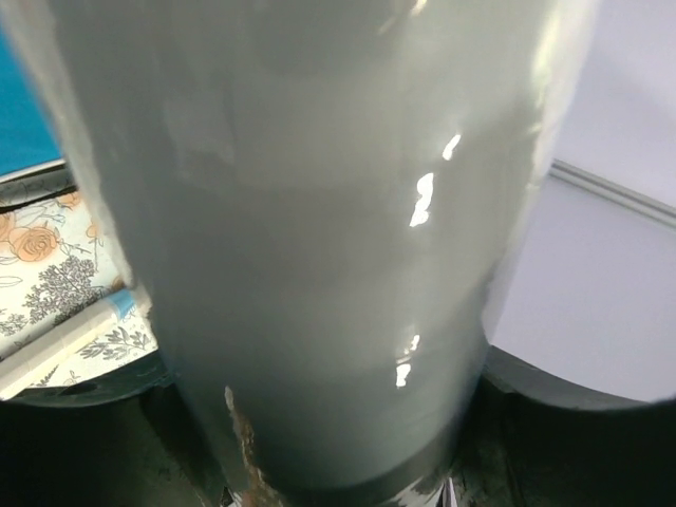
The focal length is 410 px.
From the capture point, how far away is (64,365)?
1.174 feet

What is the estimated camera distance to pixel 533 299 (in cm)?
84.3

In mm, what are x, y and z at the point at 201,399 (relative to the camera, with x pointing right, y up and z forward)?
(-26, -26, 76)

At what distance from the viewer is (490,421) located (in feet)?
0.254

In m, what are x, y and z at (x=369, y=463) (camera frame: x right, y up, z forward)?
(0.005, -0.037, 0.074)

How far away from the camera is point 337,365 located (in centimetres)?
6.1

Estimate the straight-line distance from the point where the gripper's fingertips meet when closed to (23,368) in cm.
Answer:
28.0

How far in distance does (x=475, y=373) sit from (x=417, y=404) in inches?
0.66

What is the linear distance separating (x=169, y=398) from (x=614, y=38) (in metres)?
0.735

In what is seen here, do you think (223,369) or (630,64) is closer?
(223,369)

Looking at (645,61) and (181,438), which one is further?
(645,61)

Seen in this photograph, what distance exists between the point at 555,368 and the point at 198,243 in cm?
89.8

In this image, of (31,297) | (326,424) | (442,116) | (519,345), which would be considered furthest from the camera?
(519,345)

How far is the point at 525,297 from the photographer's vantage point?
0.847 m

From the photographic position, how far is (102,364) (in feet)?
1.319

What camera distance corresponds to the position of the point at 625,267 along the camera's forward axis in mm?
828

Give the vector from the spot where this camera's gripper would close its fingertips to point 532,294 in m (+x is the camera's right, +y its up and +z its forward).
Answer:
(0.401, -0.057, 0.697)

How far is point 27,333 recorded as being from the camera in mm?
307

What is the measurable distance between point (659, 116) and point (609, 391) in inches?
19.55

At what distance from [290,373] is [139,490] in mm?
35

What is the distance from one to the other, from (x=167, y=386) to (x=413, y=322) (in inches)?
1.90

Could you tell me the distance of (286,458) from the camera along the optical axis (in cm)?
7.3

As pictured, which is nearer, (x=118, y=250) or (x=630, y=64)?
(x=118, y=250)

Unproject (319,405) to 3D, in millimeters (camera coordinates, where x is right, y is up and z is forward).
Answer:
(-3, -23, 65)

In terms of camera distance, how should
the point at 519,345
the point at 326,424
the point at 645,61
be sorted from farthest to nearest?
the point at 519,345 > the point at 645,61 > the point at 326,424

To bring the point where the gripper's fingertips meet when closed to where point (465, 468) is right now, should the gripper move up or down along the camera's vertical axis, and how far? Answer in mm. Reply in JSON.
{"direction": "down", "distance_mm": 29}

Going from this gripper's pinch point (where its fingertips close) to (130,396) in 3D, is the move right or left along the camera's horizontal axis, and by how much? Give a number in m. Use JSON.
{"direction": "left", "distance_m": 0.031}
